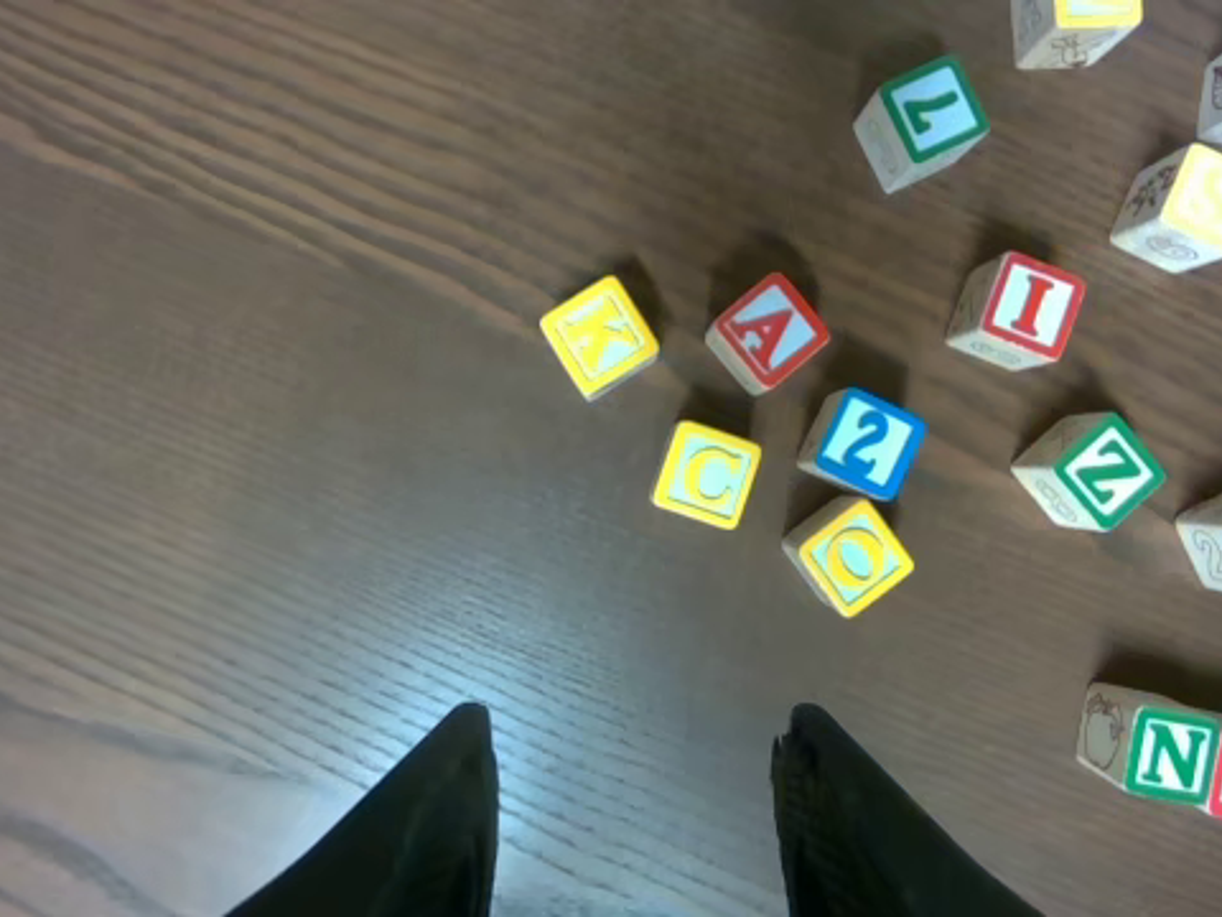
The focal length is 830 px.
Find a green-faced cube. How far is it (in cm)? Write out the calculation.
Pixel: (1090, 472)
Endpoints: (1043, 510), (1134, 436)
Size in the image = √((1134 - 1043)² + (510 - 436)²) = 117 px
Physical size ≈ 3.9 cm
Depth = focal length × physical size / size in the image = 830 × 3.9 / 117 = 27.7 cm
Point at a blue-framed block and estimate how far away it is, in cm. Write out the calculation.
Pixel: (841, 459)
Endpoints: (848, 488), (890, 404)
Size in the image = √((890 - 848)² + (488 - 404)²) = 94 px
Physical size ≈ 3.1 cm
Depth = focal length × physical size / size in the image = 830 × 3.1 / 94 = 27.4 cm
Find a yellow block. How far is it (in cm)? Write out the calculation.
Pixel: (599, 332)
Endpoints: (576, 298), (625, 378)
Size in the image = √((625 - 576)² + (378 - 298)²) = 94 px
Physical size ≈ 3.1 cm
Depth = focal length × physical size / size in the image = 830 × 3.1 / 94 = 27.4 cm
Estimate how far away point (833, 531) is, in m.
0.275
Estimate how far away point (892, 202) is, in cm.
30.7
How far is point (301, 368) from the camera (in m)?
0.302
